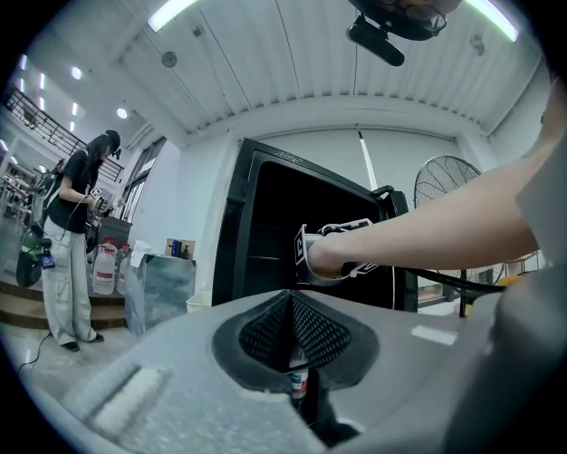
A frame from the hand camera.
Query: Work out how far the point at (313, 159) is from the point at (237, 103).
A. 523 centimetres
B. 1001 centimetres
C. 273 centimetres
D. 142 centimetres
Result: D
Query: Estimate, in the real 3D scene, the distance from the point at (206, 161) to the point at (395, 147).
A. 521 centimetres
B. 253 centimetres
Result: B
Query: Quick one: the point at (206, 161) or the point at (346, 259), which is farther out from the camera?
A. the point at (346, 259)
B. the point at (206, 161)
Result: B
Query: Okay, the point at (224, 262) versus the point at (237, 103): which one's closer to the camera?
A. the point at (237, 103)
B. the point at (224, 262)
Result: B
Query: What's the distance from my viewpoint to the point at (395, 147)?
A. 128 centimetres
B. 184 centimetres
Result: A
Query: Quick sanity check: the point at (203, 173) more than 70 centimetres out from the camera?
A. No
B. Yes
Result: B
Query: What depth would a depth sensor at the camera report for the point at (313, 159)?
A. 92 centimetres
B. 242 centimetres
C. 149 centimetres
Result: C
